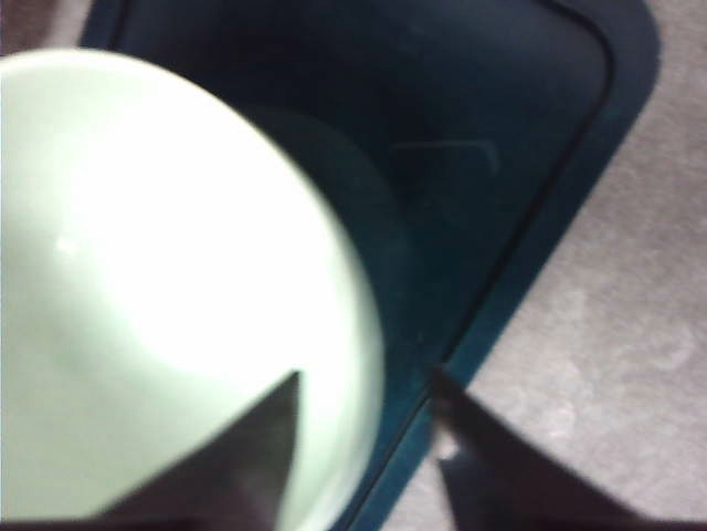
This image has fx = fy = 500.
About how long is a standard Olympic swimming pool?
50 metres

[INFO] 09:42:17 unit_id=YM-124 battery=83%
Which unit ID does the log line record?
YM-124

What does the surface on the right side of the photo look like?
Mottled grey, like stone

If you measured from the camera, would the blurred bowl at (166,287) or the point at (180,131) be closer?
point at (180,131)

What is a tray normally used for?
Carrying or holding items

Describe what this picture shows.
A blurry close-up of a pale, round, bowl-like dish over a dark blue tray on a mottled grey surface, with dark gripper fingers at the bottom edge.

